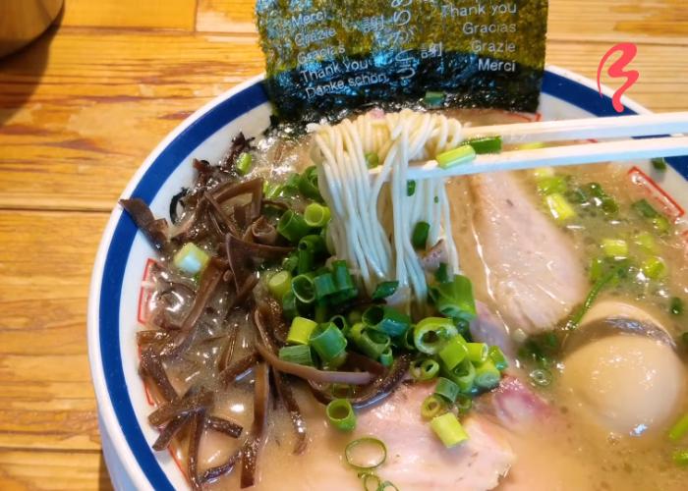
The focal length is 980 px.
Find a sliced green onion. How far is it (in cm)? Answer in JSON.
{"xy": [386, 320], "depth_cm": 31.7}
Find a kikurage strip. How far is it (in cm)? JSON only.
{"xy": [256, 426], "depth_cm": 31.4}
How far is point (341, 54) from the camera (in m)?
0.36
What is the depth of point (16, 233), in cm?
39.6
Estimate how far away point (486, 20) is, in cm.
35.7
